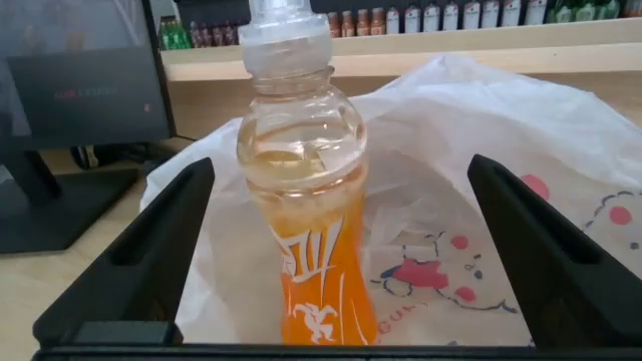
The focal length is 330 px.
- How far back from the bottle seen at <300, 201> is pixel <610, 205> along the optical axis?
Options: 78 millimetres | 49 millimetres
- 49 millimetres
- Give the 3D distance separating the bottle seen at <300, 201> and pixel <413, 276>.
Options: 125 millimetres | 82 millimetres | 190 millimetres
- 190 millimetres
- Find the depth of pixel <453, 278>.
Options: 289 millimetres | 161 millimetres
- 289 millimetres
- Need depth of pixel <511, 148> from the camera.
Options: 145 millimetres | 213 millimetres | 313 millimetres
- 213 millimetres
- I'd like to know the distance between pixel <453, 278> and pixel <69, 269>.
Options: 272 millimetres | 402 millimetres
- 402 millimetres
